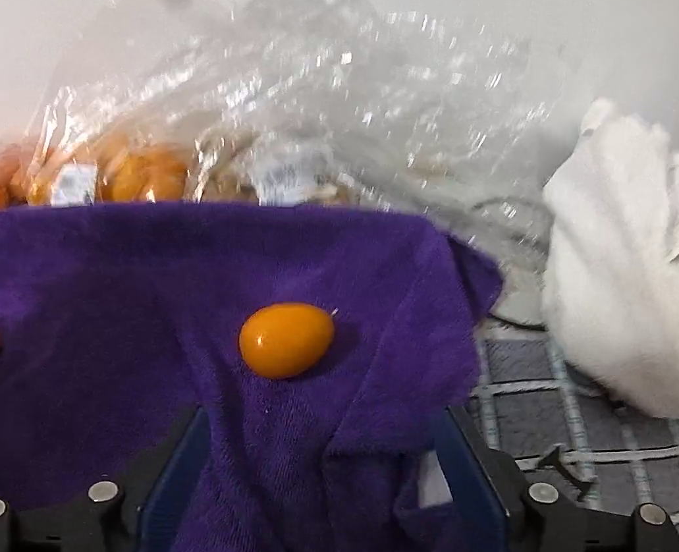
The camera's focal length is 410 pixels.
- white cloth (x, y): (x=638, y=267)
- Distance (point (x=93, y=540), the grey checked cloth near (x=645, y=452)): 22.9 centimetres
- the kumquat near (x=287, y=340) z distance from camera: 16.5 centimetres
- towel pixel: (x=128, y=363)
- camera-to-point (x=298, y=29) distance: 27.6 centimetres
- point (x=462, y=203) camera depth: 28.2 centimetres
